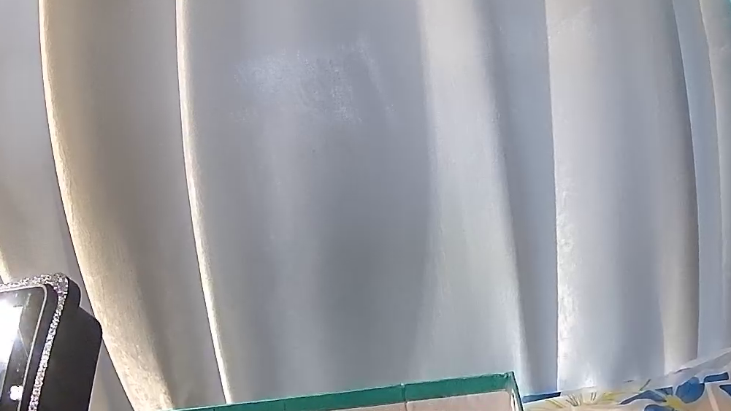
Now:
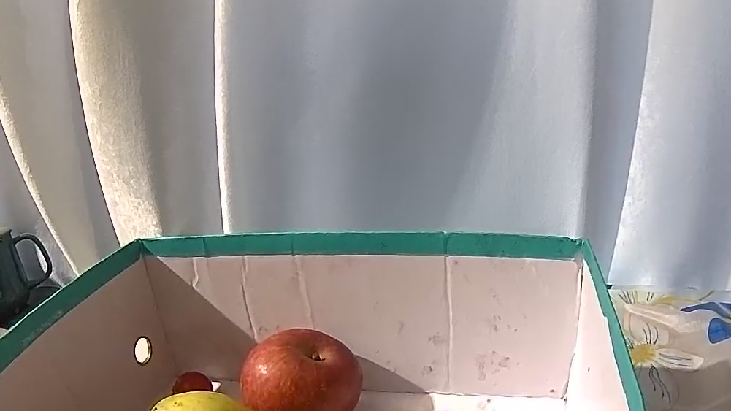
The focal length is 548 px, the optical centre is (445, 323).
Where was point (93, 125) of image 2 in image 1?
[99, 309]
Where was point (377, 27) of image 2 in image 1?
[327, 210]
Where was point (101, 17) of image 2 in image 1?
[94, 217]
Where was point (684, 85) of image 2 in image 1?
[590, 211]
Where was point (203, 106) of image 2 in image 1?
[193, 291]
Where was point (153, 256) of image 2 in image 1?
out of view
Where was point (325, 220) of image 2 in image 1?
[309, 377]
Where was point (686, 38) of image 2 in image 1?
[584, 170]
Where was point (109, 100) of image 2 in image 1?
[111, 289]
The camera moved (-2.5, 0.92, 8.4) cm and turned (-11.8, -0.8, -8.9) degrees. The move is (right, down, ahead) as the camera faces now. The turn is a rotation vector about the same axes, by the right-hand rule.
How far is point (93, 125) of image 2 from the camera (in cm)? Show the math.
In image 1: (99, 309)
Lens distortion: too large to triangulate
Estimated depth ~ 38.6 cm
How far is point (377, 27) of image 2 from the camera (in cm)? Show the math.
In image 1: (327, 210)
Lens distortion: too large to triangulate
Estimated depth ~ 36.6 cm
